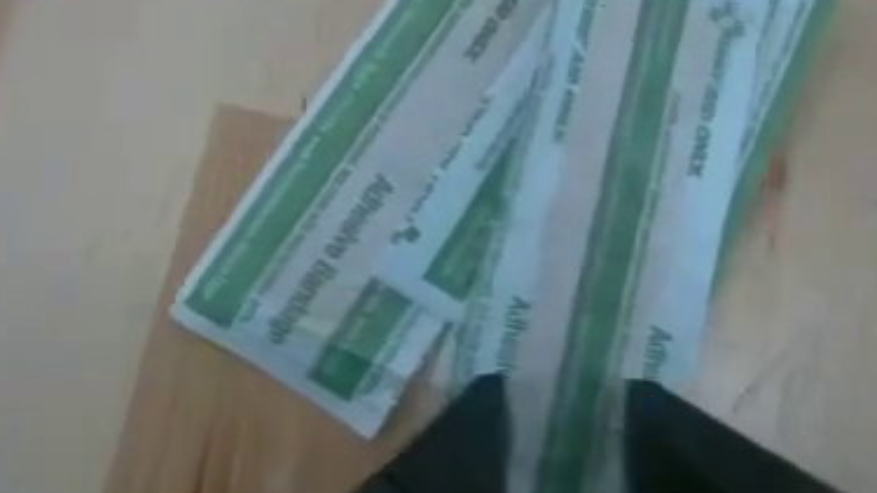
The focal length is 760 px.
**Question:** Fingertips: closer than 6 centimetres to the green strips located at (539, 227)? Return a boolean.
**Answer:** true

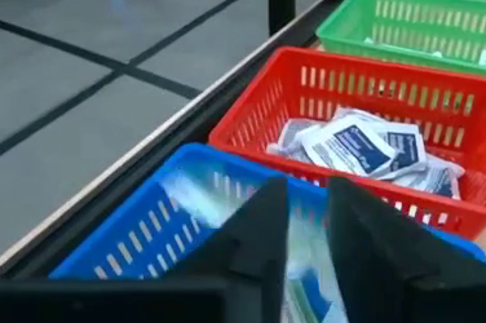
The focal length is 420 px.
**Question:** Fingertips: closer than 7 centimetres to the blue basket located at (145, 237)? Return a boolean.
**Answer:** false

